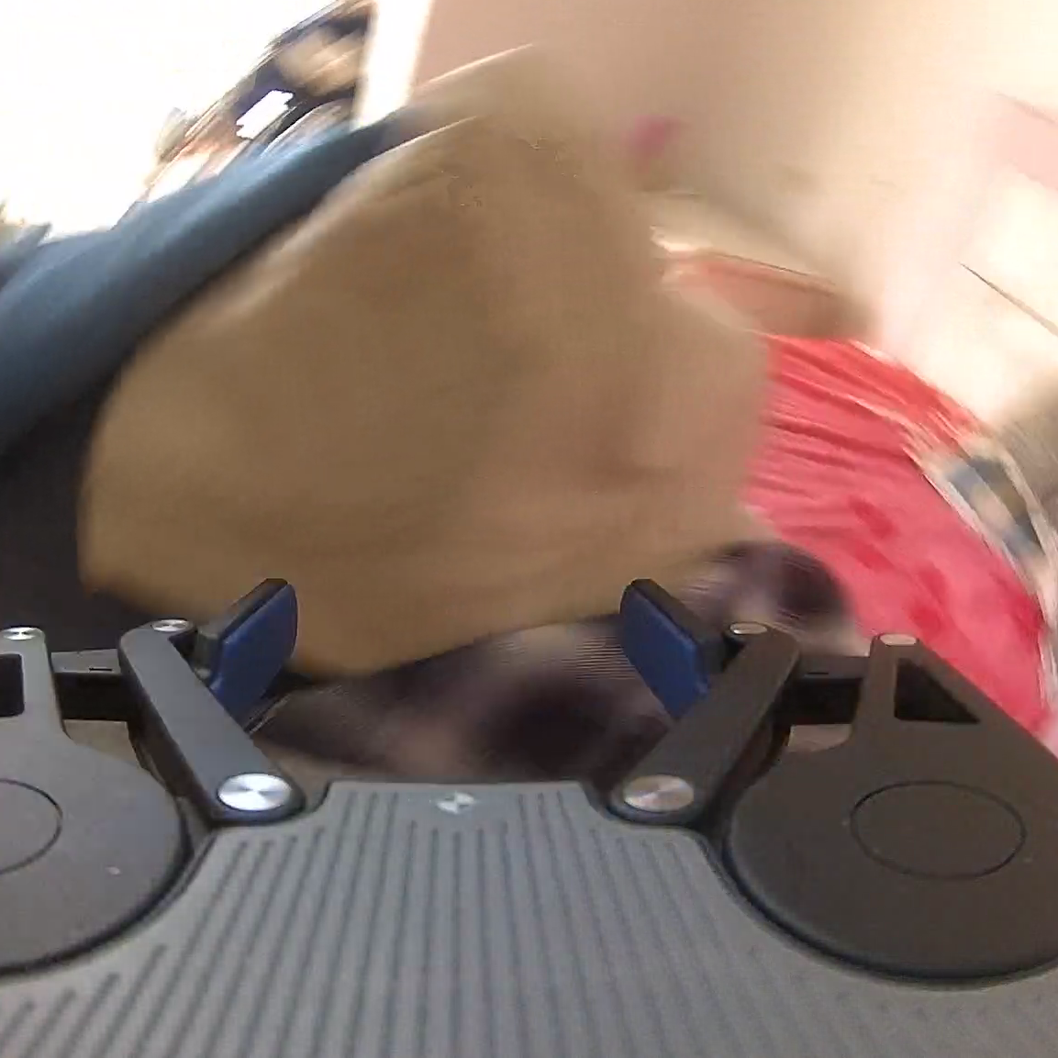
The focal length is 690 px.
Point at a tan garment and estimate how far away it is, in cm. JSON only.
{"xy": [451, 409], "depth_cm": 16.2}
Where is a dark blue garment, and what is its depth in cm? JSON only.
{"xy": [69, 306], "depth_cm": 15.4}
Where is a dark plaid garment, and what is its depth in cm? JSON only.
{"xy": [543, 704], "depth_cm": 16.8}
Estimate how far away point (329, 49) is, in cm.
156.5
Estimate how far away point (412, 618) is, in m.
0.165
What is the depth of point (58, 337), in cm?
15.2
